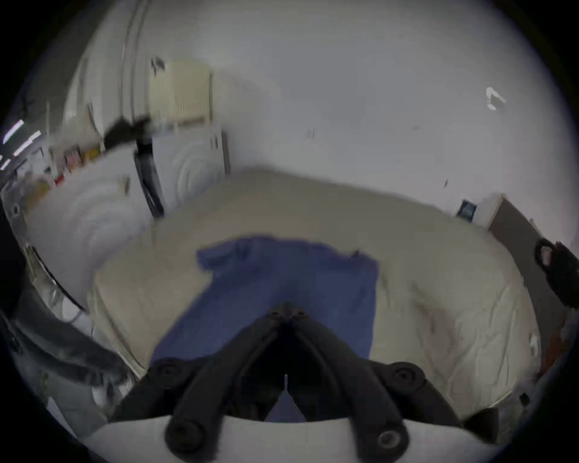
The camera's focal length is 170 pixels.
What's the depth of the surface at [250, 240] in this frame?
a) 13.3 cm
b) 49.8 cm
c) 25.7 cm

b)

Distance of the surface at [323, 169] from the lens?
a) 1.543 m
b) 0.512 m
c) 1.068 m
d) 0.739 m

c)

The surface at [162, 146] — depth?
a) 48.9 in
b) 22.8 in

b)

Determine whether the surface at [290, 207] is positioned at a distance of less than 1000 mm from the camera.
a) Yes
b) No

a)

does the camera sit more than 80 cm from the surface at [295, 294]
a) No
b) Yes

a)

